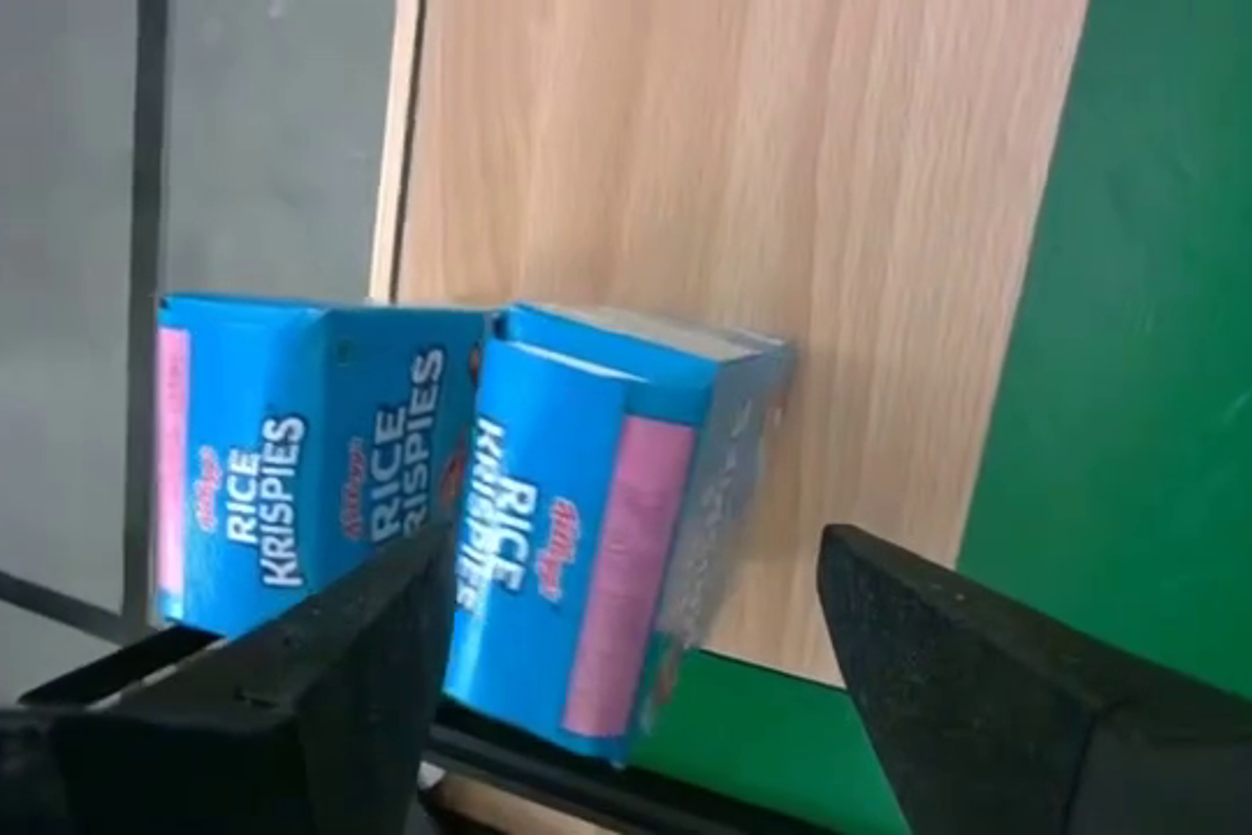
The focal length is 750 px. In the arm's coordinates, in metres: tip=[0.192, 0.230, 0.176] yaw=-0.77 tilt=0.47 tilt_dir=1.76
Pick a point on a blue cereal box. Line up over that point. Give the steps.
Blue cereal box: at (316, 393)
Spot straight below the gripper: (693, 515)
Offset right in the picture ≈ -0.067 m
Offset up in the picture ≈ 0.023 m
Picture right, in the arm's axes = (cos(yaw), sin(yaw)) = (cos(-0.77), sin(-0.77)) = (0.718, -0.696)
Picture up, in the arm's axes = (-sin(yaw), cos(yaw)) = (0.696, 0.718)
Move = offset right × picture right + offset up × picture up = -0.067 × (0.718, -0.696) + 0.023 × (0.696, 0.718) = (-0.032, 0.063) m
New position = tip + move = (0.192, 0.230) + (-0.032, 0.063) = (0.160, 0.293) m
Distance to move = √((-0.032)² + 0.063²) = 0.071 m
Lined up to begin with (within 0.02 m)? 0.071 ≥ 0.02, so no
